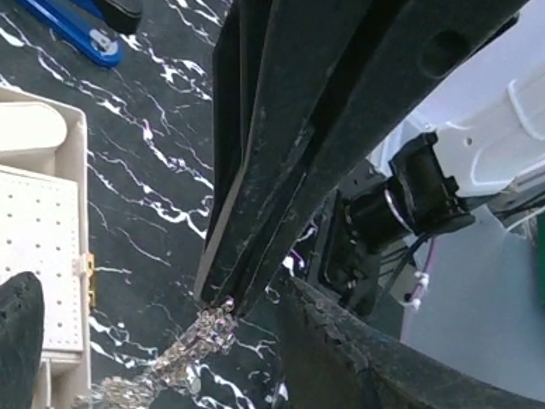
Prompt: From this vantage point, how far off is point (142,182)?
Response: 500 mm

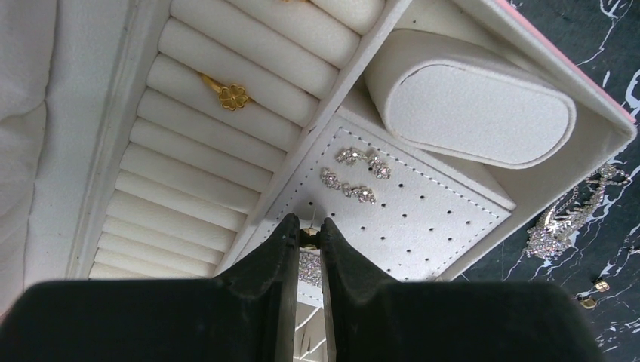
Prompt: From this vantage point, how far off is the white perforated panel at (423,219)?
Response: 150 mm

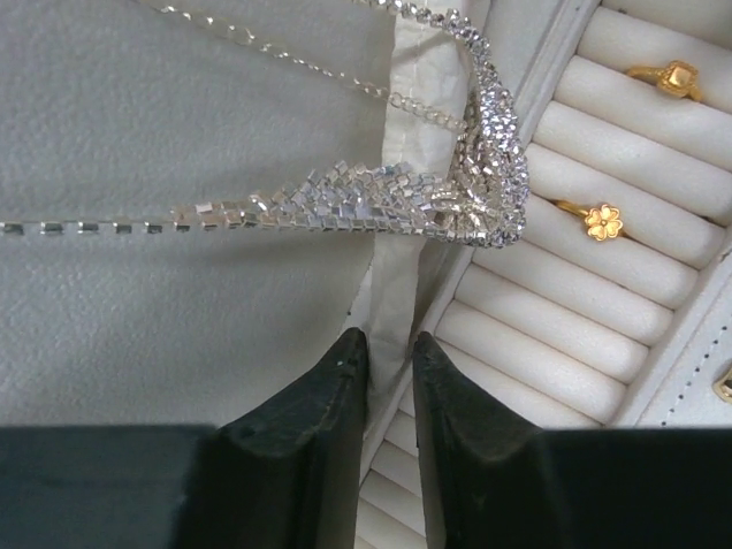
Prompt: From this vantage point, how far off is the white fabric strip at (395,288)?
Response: 131 mm

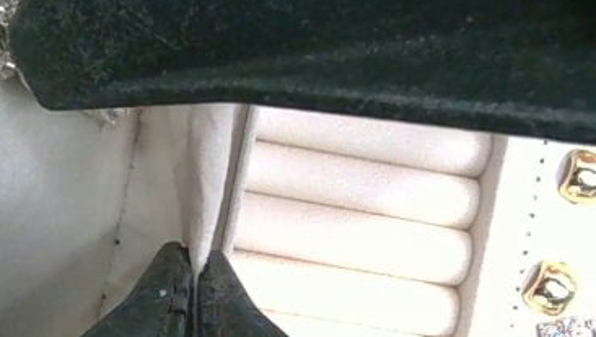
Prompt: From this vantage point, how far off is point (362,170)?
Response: 175 mm

